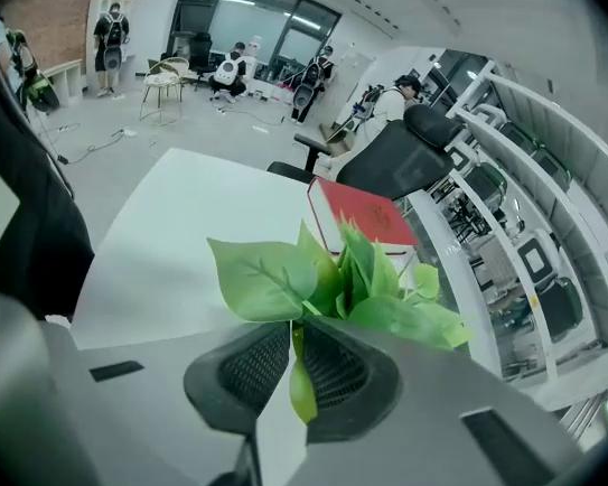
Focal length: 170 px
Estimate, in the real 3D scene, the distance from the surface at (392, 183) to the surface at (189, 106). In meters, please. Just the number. 3.094
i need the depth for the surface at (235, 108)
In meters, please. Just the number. 2.378
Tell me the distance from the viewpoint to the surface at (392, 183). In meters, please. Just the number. 0.694
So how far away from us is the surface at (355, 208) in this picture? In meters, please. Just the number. 0.355
